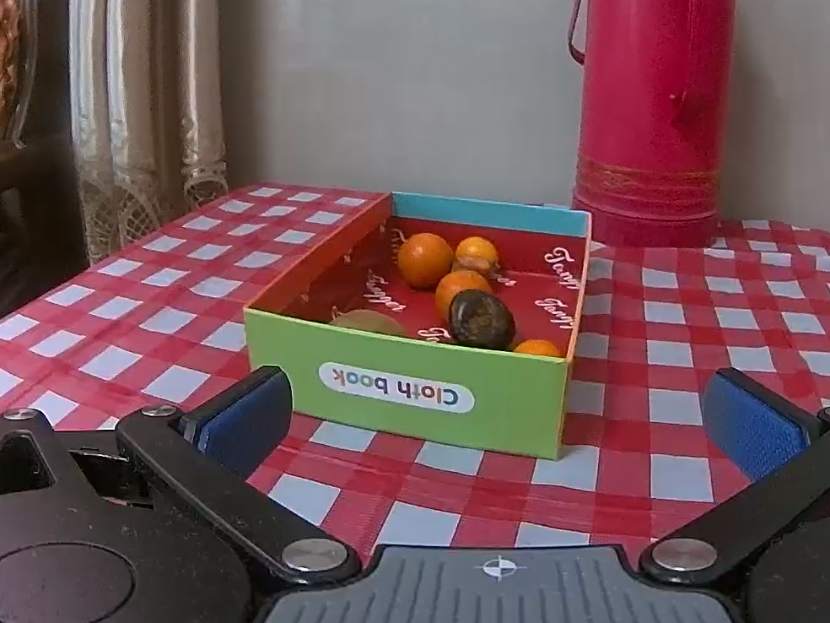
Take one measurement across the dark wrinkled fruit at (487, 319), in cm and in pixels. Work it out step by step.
True span ~ 4.0 cm
Opposite edges: (448, 315), (515, 323)
Span in the image = sqrt((515 - 448)**2 + (323 - 315)**2) = 67 px
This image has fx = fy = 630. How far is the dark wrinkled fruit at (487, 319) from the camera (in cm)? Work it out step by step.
Distance from the camera = focal length * true span / span in the image = 630 * 4.0 / 67 = 37.6 cm
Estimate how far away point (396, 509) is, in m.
0.253
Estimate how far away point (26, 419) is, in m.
0.077
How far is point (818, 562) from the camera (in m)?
0.055
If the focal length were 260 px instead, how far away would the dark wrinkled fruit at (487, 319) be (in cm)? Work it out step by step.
Distance from the camera = focal length * true span / span in the image = 260 * 4.0 / 67 = 15.5 cm
